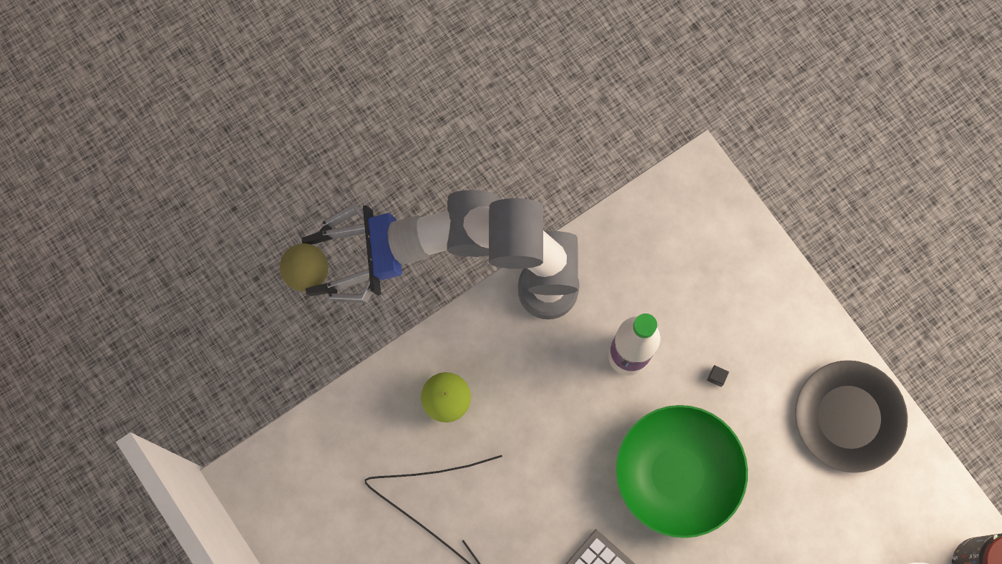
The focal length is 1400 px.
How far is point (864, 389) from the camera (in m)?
2.041
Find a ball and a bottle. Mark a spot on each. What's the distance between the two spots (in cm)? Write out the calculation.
Ball: pixel (303, 266), depth ≈ 190.6 cm
Bottle: pixel (634, 344), depth ≈ 188.4 cm
Difference in the image plane ≈ 46.0 cm
Depth difference = 190.6 - 188.4 = 2.2 cm
Straight-line distance = √(difference in the image plane² + depth difference²) = √(46.0² + 2.2²) = 46.1 cm
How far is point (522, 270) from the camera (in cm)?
204.9
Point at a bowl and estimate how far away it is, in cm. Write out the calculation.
Pixel: (681, 471)
Opposite edges: (682, 405), (682, 537)
Span in the image = 537 - 405 = 132 px
True span ≈ 18.5 cm
Distance from the camera = focal length · true span / span in the image = 1400 · 18.5 / 132 = 196.2 cm
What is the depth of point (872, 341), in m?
2.928
